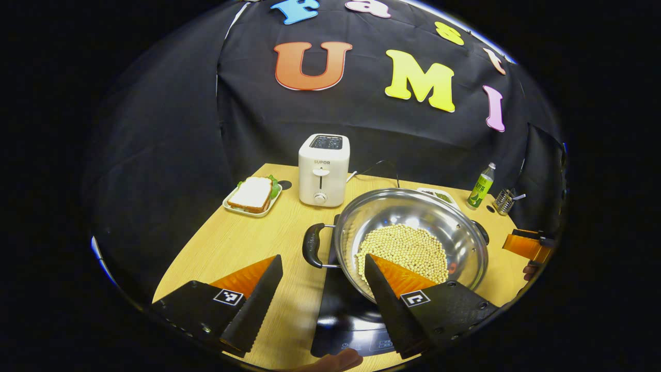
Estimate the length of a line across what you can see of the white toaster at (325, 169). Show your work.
Real size ≈ 11.6 cm
Edges: (299, 167), (347, 172)
Apparent size = √((347 - 299)² + (172 - 167)²) = 48 px
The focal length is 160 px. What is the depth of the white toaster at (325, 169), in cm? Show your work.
Depth = focal length · real size / apparent size = 160 · 11.6 / 48 = 38.7 cm
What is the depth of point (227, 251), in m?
0.304
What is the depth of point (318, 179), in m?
0.391
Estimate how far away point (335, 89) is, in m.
0.520
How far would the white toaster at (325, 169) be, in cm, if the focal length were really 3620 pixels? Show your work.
Depth = focal length · real size / apparent size = 3620 · 11.6 / 48 = 874.8 cm
